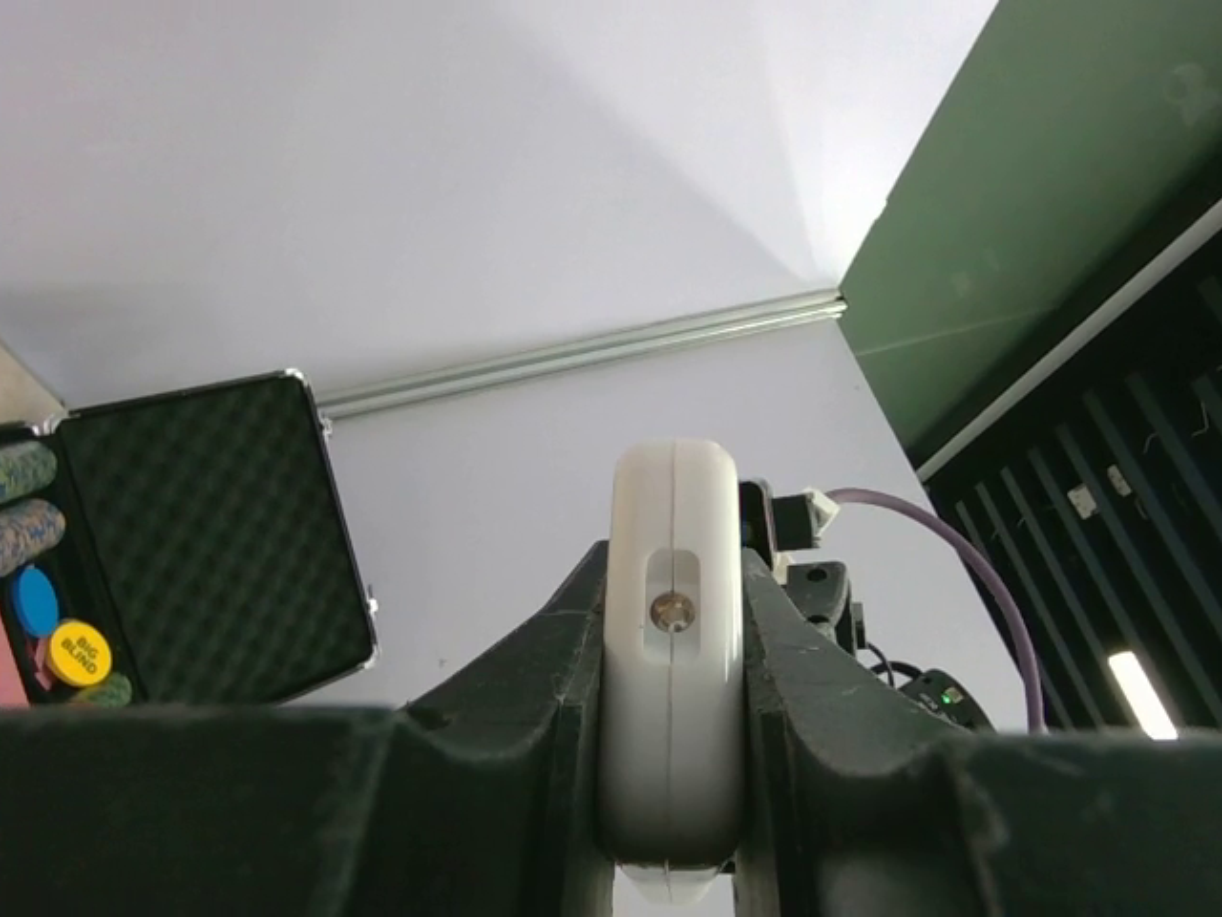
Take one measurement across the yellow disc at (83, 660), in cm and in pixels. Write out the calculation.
Actual size ≈ 5.0 cm
Edges: (54, 631), (103, 680)
Size in pixels = √((103 − 54)² + (680 − 631)²) = 69 px
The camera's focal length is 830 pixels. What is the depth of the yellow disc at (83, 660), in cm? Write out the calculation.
Depth = focal length × actual size ÷ size in pixels = 830 × 5.0 ÷ 69 = 60.1 cm
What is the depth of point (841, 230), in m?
1.071
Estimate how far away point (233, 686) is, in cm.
74.2
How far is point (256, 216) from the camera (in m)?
0.720
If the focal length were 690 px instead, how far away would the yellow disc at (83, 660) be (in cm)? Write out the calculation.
Depth = focal length × actual size ÷ size in pixels = 690 × 5.0 ÷ 69 = 50.0 cm
